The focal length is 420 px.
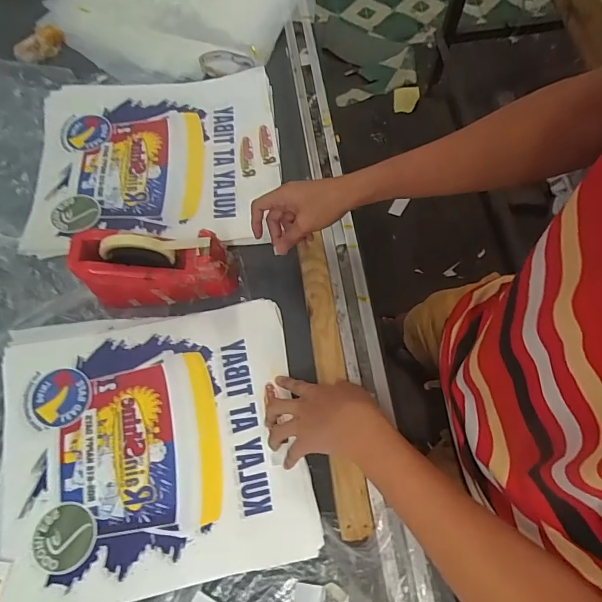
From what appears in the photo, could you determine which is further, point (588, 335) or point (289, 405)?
point (289, 405)

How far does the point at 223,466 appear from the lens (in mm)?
533

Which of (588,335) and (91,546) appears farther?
(91,546)

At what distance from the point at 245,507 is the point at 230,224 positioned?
0.403m

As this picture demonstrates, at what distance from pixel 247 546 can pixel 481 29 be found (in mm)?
1775

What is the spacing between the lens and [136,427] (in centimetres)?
55.4

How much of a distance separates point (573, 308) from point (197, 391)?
17.55 inches

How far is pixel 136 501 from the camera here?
522mm

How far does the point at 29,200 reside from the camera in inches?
27.79

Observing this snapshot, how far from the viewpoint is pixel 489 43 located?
1.589 m

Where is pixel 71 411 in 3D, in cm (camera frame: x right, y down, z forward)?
(-30.4, 14.6, 56.1)

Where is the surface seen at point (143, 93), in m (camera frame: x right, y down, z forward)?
(-0.290, -0.381, 0.778)

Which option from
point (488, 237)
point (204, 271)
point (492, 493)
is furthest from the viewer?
point (488, 237)

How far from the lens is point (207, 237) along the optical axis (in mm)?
546

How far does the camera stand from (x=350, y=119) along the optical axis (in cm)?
176.2

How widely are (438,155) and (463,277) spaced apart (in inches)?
41.76

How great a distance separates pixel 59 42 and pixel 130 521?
0.906 m

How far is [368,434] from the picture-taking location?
1.270 ft

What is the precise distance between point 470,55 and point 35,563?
190.9cm

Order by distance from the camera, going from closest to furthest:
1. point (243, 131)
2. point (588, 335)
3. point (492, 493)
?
point (588, 335), point (492, 493), point (243, 131)

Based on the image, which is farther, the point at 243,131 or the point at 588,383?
the point at 243,131

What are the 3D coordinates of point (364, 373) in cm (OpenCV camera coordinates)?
(8.9, 10.1, 59.0)

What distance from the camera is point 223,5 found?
33.31 inches
